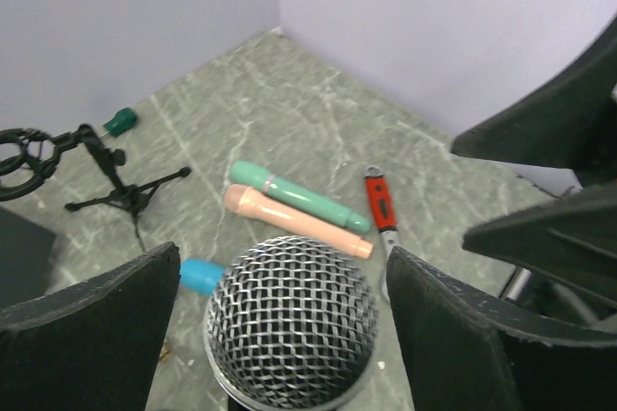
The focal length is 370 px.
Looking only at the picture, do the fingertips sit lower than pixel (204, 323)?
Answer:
no
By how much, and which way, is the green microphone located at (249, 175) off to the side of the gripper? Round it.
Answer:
left: 3 inches
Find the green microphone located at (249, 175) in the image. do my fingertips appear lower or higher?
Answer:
lower
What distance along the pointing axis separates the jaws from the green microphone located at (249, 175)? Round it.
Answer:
13 inches
